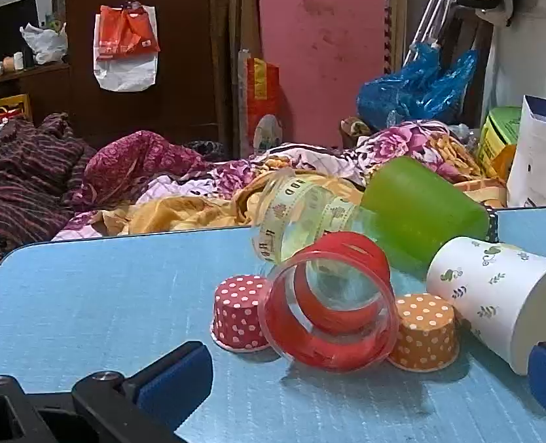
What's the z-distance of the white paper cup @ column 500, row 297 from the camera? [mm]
241
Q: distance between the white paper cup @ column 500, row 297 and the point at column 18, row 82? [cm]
277
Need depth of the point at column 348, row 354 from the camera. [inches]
11
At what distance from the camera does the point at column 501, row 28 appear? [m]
1.39
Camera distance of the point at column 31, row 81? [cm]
237
